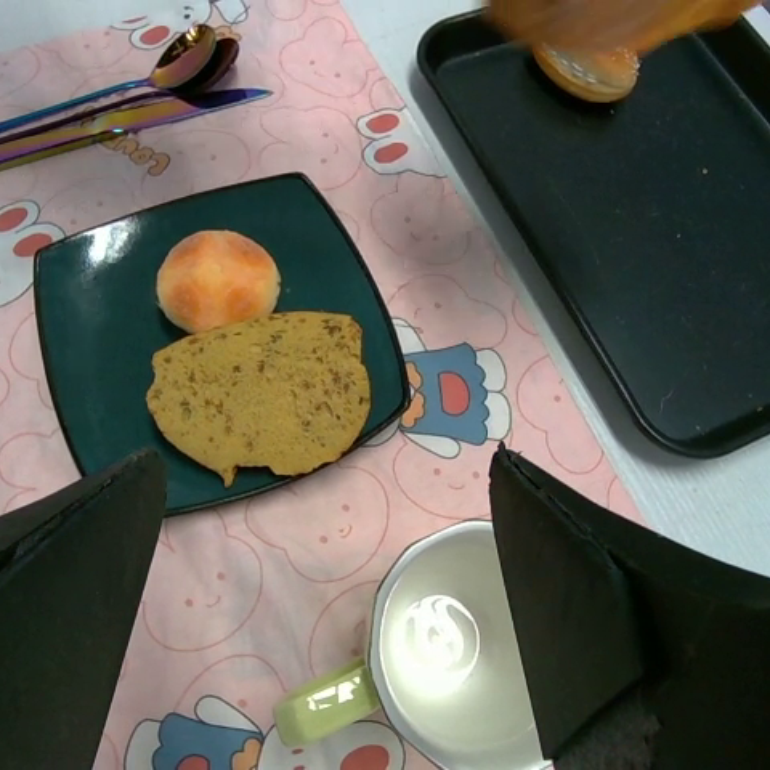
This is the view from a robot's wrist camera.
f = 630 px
By how much should the gripper move forward to bring its tips level with the plate seen at x=101, y=321 (metres)? A rough figure will do. Reply in plain English. Measured along the approach axis, the fingertips are short of the plate seen at x=101, y=321 by 0.17 m.
Is the plate seen at x=101, y=321 to your left, gripper-wise? yes
